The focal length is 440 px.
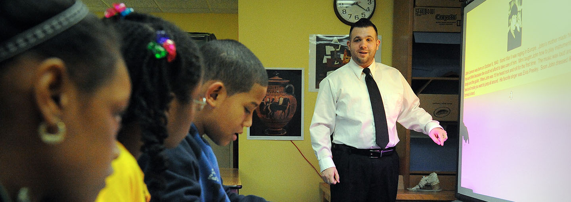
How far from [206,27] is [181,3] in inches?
21.6

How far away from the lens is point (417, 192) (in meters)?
2.80

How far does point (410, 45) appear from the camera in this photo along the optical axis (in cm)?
302

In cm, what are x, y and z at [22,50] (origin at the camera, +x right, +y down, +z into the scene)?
(-21, -4, 35)

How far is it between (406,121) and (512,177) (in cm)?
96

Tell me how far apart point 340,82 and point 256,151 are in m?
1.15

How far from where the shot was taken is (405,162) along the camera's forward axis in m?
3.04

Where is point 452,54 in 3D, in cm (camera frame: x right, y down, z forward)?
(126, -35, 329)

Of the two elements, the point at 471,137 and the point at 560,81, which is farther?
the point at 471,137

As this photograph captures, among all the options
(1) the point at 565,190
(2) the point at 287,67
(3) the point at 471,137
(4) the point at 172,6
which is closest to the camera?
(1) the point at 565,190

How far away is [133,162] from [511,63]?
1.50 m

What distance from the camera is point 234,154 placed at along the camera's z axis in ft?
12.7

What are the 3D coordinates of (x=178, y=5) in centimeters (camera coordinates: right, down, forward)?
(-113, -100, 460)

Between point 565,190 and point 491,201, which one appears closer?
point 565,190

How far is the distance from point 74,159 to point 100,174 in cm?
4

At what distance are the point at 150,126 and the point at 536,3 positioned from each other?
1479 millimetres

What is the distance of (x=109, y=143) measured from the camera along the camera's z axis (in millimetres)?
407

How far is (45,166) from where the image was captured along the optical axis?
381 millimetres

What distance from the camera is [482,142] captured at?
1973 millimetres

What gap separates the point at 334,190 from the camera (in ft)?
7.89

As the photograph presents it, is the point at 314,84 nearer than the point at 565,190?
No

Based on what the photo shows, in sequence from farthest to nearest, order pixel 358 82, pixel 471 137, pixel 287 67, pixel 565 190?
pixel 287 67 > pixel 358 82 > pixel 471 137 > pixel 565 190

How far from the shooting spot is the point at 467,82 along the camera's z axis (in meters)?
2.23
